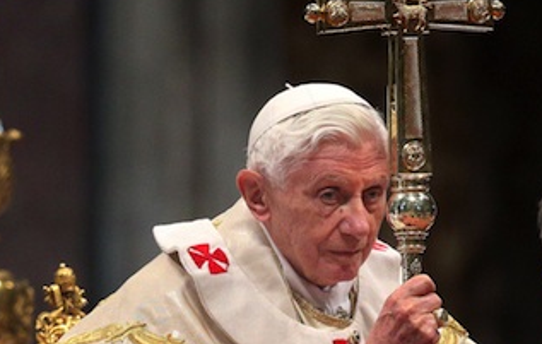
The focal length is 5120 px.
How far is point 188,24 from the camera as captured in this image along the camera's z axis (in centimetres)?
1680

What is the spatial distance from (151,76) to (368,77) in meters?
1.00

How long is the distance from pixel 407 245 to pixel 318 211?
0.65 m

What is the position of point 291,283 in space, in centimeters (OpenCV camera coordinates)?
(4, 21, 968)

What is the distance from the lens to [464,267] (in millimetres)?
15751

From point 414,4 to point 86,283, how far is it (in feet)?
28.2

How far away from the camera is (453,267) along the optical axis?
15.7m

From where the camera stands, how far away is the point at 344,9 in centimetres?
873

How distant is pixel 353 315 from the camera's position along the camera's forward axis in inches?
387

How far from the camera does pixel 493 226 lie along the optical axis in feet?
51.7

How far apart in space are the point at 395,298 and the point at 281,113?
2.52 feet

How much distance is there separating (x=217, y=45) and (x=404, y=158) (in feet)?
26.8

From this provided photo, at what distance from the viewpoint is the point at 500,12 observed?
882 centimetres

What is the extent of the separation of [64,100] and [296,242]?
27.6ft

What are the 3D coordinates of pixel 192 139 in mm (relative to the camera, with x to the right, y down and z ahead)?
(-257, -106, 16708)

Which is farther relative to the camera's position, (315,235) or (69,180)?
(69,180)

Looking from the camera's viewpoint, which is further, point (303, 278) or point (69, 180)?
point (69, 180)

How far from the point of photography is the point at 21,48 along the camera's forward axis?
58.9ft

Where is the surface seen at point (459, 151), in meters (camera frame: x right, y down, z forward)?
(0.58, -0.06, 15.87)

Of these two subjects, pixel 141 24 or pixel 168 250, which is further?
pixel 141 24

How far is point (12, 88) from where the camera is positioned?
59.1 feet
